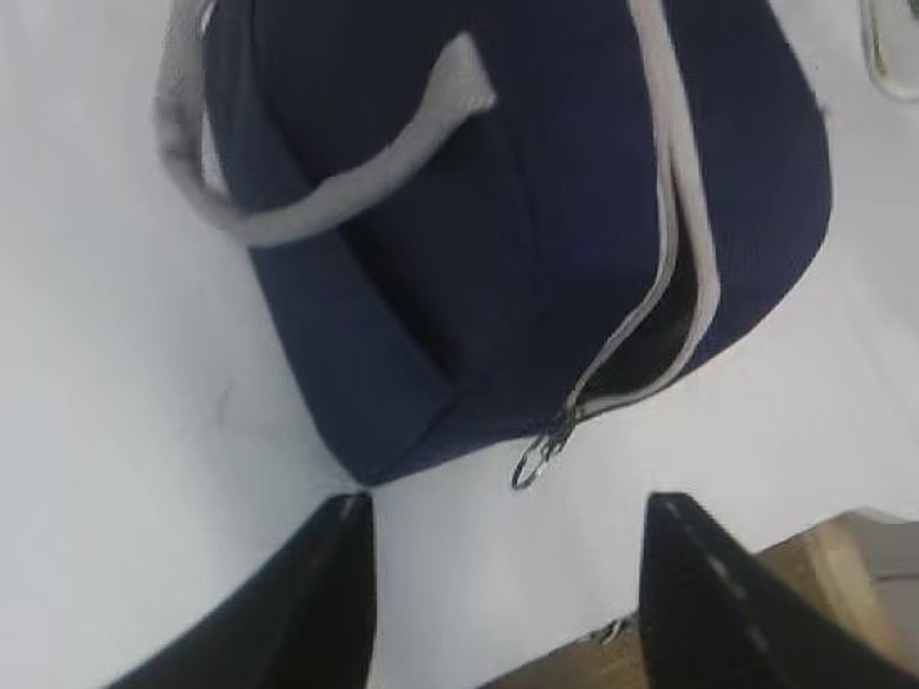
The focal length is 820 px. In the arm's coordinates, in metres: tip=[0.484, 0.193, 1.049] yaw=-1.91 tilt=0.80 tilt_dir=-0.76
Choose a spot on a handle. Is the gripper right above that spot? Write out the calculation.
Handle: pixel (182, 92)
Where the gripper would land: (257, 606)
Error right in the image ≈ -0.062 m
Error up in the image ≈ 0.239 m
Image right, in the arm's axes = (cos(yaw), sin(yaw)) = (cos(-1.91), sin(-1.91)) = (-0.333, -0.943)
Image up, in the arm's axes = (-sin(yaw), cos(yaw)) = (0.943, -0.333)
Move = error right × image right + error up × image up = -0.062 × (-0.333, -0.943) + 0.239 × (0.943, -0.333) = (0.246, -0.021) m
Goal = tip + move = (0.484, 0.193) + (0.246, -0.021) = (0.730, 0.172) m
Length of the move = √(0.246² + (-0.021)²) = 0.247 m
Lined up (within 0.02 m)? 0.247 ≥ 0.02, so no
